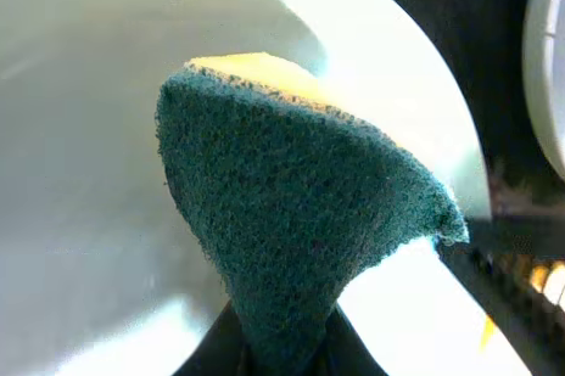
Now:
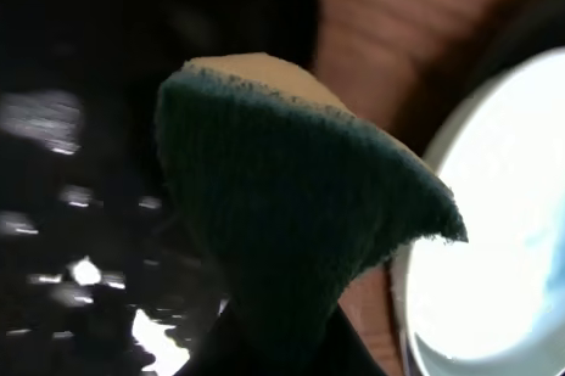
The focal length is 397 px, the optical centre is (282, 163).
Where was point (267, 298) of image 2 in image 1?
moved
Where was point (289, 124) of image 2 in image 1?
moved
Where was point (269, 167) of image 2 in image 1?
moved
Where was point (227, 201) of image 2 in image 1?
moved
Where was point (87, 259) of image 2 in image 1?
out of view
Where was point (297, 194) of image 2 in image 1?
moved
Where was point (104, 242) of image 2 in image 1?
out of view
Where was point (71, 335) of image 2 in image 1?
out of view
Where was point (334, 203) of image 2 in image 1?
moved
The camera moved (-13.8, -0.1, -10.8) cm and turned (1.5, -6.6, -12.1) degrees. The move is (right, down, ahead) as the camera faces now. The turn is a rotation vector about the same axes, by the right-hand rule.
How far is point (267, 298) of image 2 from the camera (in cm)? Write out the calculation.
Same point in image 1: it moved, so can't triangulate
Estimated depth ≈ 7.0 cm
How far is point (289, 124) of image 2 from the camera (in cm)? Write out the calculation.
Same point in image 1: it moved, so can't triangulate
Estimated depth ≈ 6.6 cm
